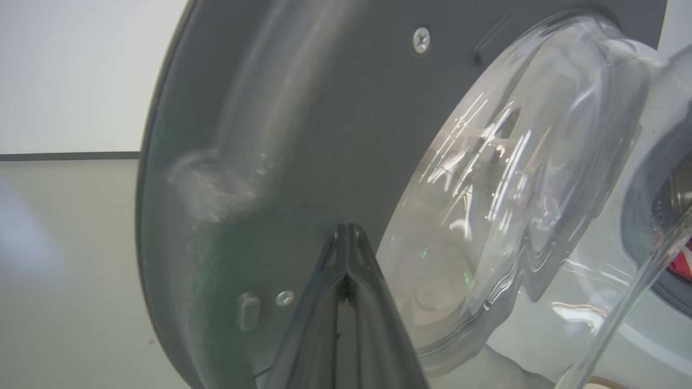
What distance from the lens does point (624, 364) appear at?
0.399 m
